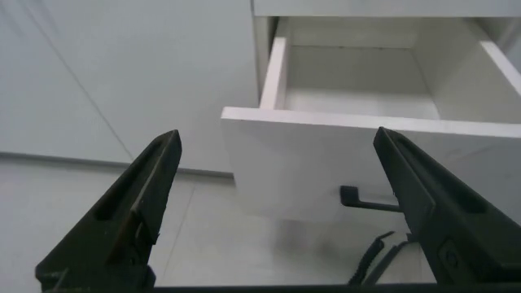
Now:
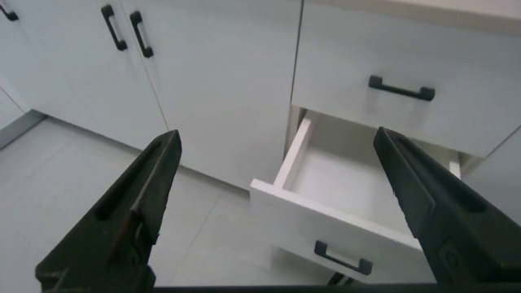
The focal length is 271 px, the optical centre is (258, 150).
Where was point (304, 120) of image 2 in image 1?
[276, 40]
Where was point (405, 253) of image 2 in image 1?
[490, 158]
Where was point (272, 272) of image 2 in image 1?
[278, 264]
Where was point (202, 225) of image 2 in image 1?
[177, 230]
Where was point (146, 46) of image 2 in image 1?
out of view
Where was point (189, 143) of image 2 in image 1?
[134, 126]
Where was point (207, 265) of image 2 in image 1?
[195, 277]
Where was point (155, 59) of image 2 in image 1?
out of view
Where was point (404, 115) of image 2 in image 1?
out of view
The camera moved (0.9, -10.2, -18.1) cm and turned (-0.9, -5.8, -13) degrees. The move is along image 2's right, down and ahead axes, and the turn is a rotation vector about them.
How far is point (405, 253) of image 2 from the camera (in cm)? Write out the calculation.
Same point in image 1: (490, 158)
Lens distortion: small
Without the rotation = (490, 158) rotated by (0.9, 5.8, 13) degrees = (533, 215)
Disparity in x = 533 − 405 = 128 px
Pixels from centre = 533 − 258 = 275 px
Depth = (focal length × move right − pixels from centre × move ahead) / disparity = (271 × 0.9 − 275 × (-18.1)) / 128 = (243.9 − (-4977.5)) / 128 = 5221.4 / 128 = 40.8 cm
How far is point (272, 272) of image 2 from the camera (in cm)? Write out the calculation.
Same point in image 1: (278, 264)
Lens distortion: small
Without the rotation = (278, 264) rotated by (0.9, 5.8, 13) degrees = (280, 265)
Disparity in x = 280 − 272 = 8 px, too small to triangulate
Estimated depth ≈ 85.7 cm
